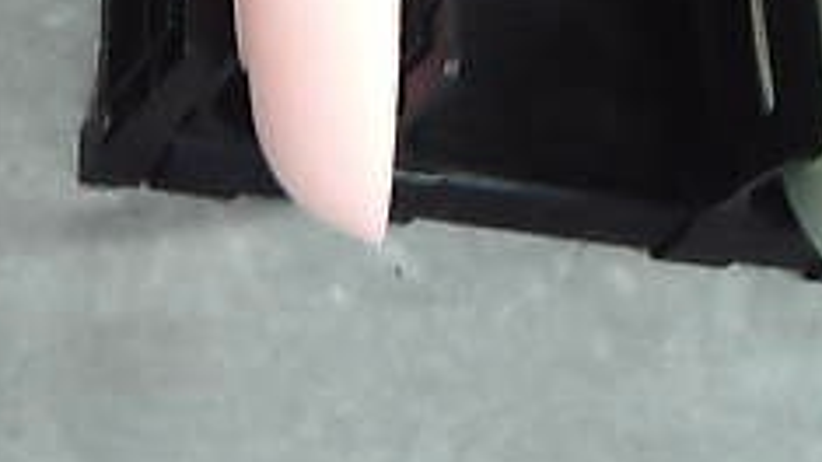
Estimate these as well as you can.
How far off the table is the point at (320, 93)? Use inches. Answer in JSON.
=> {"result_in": 5.0}
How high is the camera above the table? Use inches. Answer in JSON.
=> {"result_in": 14.4}
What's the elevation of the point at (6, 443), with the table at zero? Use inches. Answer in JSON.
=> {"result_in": 0.0}
